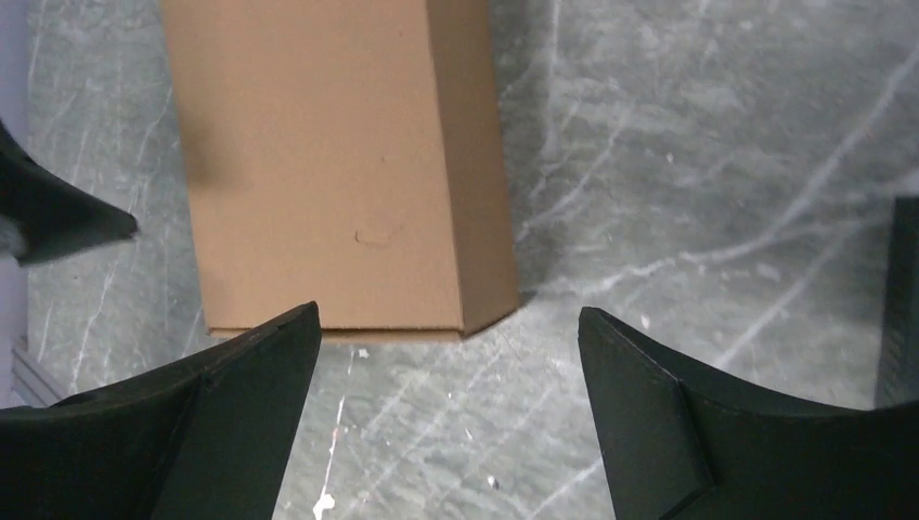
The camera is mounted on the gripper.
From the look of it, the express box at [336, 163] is nine inches from the camera.
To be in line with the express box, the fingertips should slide two inches to the left.
